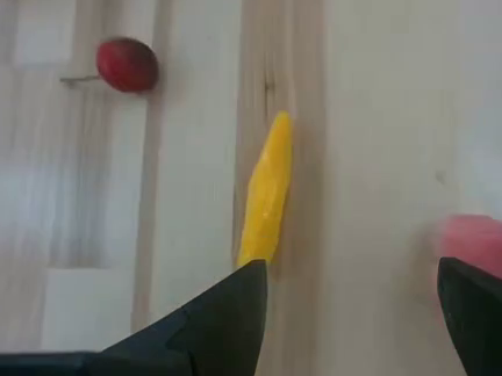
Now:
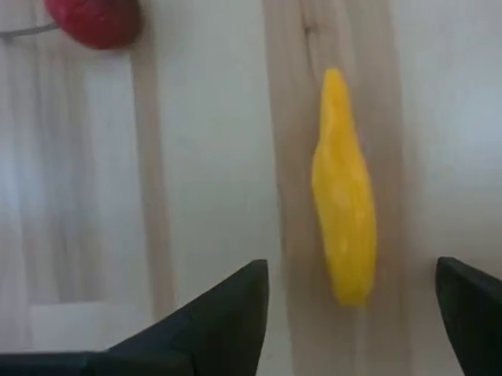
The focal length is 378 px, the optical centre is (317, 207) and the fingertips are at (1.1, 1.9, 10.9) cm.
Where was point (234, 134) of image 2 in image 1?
[208, 157]
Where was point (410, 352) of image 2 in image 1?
[317, 331]
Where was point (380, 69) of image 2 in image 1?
[314, 116]
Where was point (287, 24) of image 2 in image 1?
[254, 83]
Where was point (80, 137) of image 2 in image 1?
[105, 155]
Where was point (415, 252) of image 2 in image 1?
[326, 250]
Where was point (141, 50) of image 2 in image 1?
[155, 95]
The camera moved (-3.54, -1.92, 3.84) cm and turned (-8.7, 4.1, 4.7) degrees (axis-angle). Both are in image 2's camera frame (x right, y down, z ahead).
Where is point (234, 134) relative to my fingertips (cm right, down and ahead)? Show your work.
In image 1: (208, 157)
Lens distortion: small
Corrected for the turn = (208, 157) rotated by (8.7, -4.1, -4.7) degrees = (168, 106)
Parallax in x = 168 - 234 = -66 px
Pixels from centre = 168 - 317 = -149 px
Depth = (focal length * move right - pixels from centre * move ahead) / parallax = (378 * (-3.54) - (-149) * 3.84) / (-66) = (-1338.12 - (-572.16)) / (-66) = -765.96 / (-66) = 11.6 cm
Right of the camera = (x - centre x) * depth / focal length = (234 - 317) * 11.6 / 378 = -2.5 cm
Down from the camera = (y - centre y) * depth / focal length = (134 - 207) * 11.6 / 378 = -2.2 cm
Offset = (right, down, depth) - fingertips = (-2.5, -2.2, 11.6) - (1.1, 1.9, 10.9) = (-3.6, -4.1, 0.7) cm
Would closing now pinch that exact spot? no
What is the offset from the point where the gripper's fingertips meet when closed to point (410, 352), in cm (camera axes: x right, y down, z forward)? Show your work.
In image 1: (317, 331)
Lens distortion: small
Corrected for the turn = (317, 331) rotated by (8.7, -4.1, -4.7) degrees = (298, 271)
Parallax in x = 298 - 410 = -112 px
Pixels from centre = 298 - 317 = -19 px
Depth = (focal length * move right - pixels from centre * move ahead) / parallax = (378 * (-3.54) - (-19) * 3.84) / (-112) = (-1338.12 - (-72.96)) / (-112) = -1265.16 / (-112) = 11.3 cm
Right of the camera = (x - centre x) * depth / focal length = (410 - 317) * 11.3 / 378 = 2.8 cm
Down from the camera = (y - centre y) * depth / focal length = (352 - 207) * 11.3 / 378 = 4.3 cm
Offset = (right, down, depth) - fingertips = (2.8, 4.3, 11.3) - (1.1, 1.9, 10.9) = (1.7, 2.4, 0.4) cm
Would closing now pinch that exact spot? no
